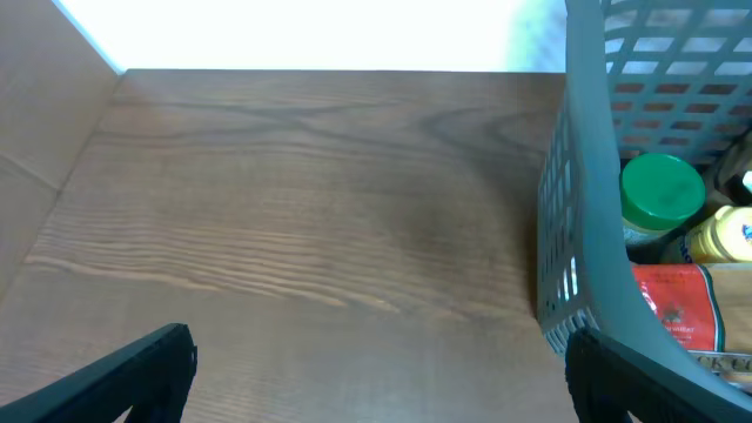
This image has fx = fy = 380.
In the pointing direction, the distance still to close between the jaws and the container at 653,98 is 281 mm.
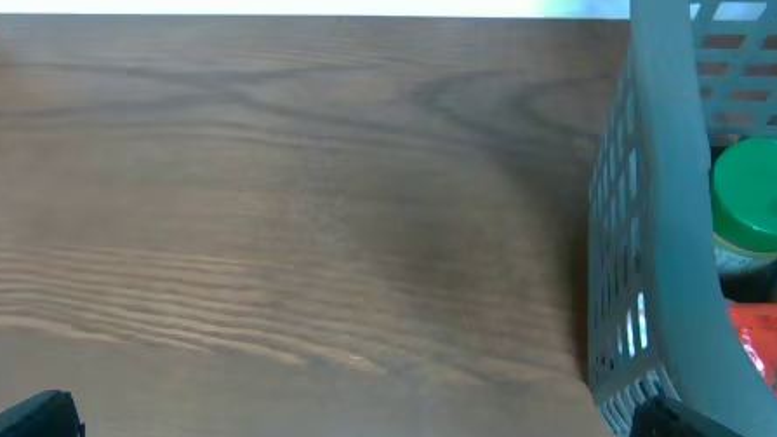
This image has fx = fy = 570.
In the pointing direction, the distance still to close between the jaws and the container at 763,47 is 278 mm.
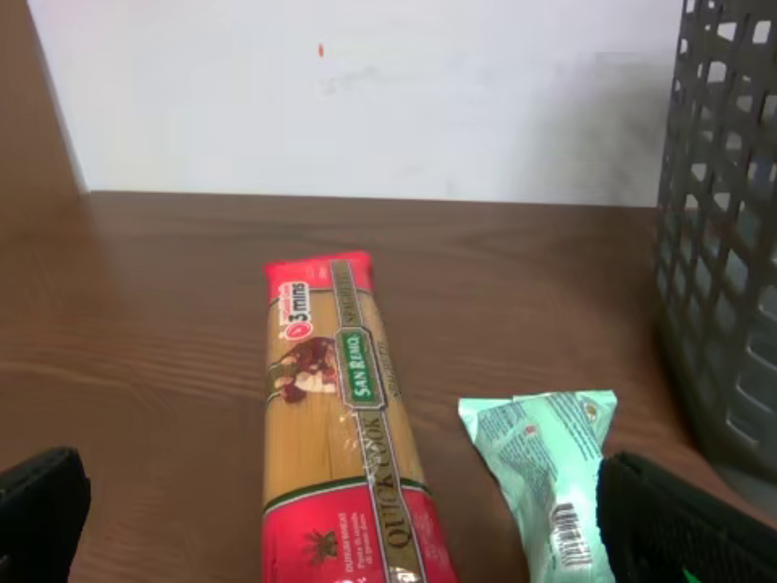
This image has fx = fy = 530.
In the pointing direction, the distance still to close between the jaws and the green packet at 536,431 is 133 mm.
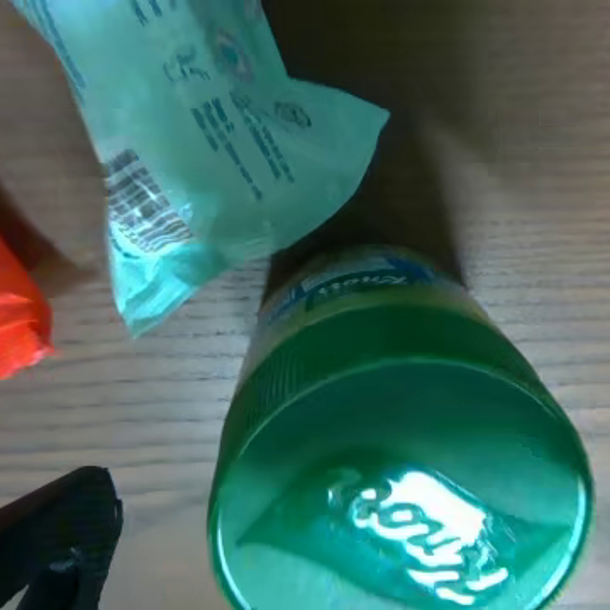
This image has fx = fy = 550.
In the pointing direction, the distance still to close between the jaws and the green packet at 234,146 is 40 mm.
